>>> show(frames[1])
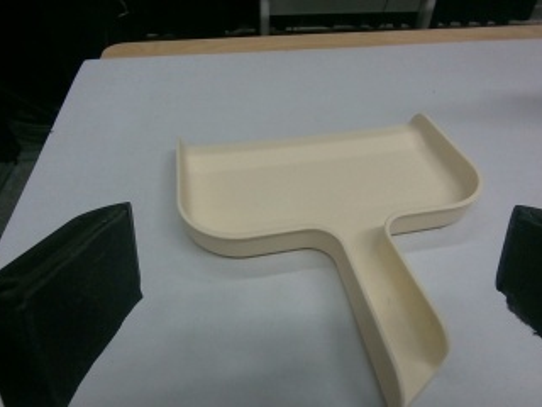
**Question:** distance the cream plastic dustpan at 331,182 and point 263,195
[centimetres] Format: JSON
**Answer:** {"result_cm": 4.4}

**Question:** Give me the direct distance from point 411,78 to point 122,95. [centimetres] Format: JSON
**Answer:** {"result_cm": 26.0}

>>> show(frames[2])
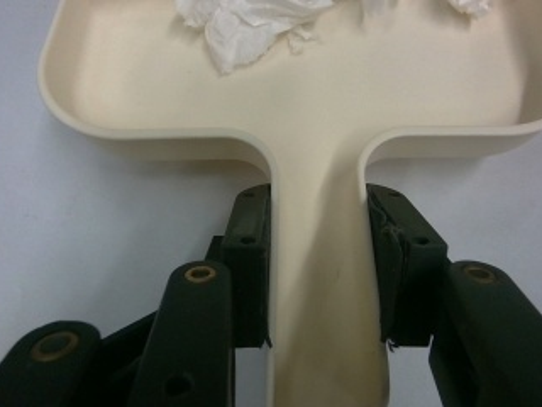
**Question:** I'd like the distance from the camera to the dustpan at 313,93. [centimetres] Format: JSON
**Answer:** {"result_cm": 11.9}

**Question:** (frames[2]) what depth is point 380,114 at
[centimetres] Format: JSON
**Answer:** {"result_cm": 11.3}

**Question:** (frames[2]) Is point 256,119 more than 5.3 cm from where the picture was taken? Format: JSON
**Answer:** {"result": true}

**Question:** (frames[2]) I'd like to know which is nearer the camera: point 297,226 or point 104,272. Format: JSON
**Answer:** {"result": "point 297,226"}

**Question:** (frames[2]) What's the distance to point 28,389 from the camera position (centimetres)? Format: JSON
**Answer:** {"result_cm": 5.0}

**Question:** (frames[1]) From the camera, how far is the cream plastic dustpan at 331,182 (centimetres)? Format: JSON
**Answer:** {"result_cm": 23.1}

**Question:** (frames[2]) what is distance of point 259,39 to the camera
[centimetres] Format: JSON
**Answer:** {"result_cm": 12.9}

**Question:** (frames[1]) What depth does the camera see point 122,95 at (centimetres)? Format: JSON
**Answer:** {"result_cm": 31.7}

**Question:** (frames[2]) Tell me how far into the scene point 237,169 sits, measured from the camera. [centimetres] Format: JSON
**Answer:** {"result_cm": 13.5}

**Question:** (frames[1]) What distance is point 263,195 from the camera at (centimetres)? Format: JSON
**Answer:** {"result_cm": 22.3}

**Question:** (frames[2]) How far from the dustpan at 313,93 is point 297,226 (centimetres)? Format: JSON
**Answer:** {"result_cm": 4.6}

